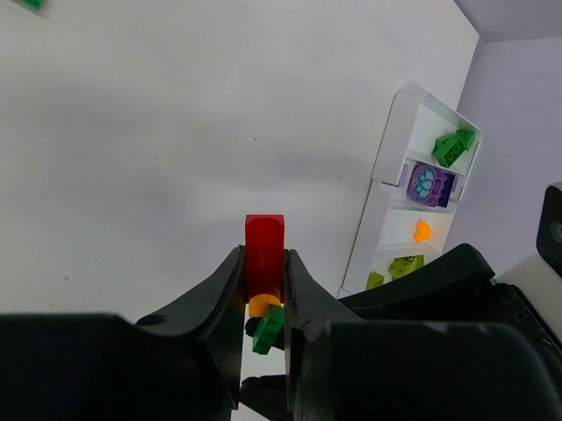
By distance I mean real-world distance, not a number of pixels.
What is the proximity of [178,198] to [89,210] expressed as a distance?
0.07 m

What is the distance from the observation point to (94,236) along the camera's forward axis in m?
0.27

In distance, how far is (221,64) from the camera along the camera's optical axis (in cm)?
29.9

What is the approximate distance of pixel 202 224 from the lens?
33.5 centimetres

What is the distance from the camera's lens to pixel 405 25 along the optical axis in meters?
0.46

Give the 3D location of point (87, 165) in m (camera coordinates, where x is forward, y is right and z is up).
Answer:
(0.253, -0.143, 0.035)

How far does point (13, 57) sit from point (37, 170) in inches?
2.79

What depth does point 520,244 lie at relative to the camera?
589mm

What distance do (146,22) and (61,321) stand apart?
0.902 feet

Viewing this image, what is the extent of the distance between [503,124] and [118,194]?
2.122 ft

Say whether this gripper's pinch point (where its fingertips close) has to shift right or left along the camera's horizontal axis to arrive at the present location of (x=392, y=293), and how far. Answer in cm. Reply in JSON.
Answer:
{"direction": "right", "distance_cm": 6.2}

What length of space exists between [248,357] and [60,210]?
0.966 ft

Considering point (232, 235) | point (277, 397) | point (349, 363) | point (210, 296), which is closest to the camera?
point (349, 363)

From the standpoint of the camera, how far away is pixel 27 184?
23.2cm

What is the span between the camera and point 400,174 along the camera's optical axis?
1.727 ft

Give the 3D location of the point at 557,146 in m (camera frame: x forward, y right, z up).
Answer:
(0.557, 0.454, 0.109)

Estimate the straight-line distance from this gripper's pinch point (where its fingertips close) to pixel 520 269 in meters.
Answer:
0.12

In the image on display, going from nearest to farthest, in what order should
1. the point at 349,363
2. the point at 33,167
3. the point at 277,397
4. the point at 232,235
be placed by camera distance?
1. the point at 349,363
2. the point at 277,397
3. the point at 33,167
4. the point at 232,235

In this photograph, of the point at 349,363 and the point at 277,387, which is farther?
the point at 277,387

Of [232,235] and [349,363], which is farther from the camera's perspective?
[232,235]

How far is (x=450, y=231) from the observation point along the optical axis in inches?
26.55

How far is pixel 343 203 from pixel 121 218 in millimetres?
296

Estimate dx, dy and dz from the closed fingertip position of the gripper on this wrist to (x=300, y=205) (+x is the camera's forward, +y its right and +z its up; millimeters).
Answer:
(273, 31, 26)

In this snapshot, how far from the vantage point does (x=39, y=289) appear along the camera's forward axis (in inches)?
10.04

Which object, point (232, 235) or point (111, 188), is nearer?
point (111, 188)

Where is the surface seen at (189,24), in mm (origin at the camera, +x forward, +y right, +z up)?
(271, -72, 150)

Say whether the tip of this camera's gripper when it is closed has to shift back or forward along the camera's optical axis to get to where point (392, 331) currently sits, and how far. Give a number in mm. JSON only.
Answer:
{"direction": "back", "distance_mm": 116}
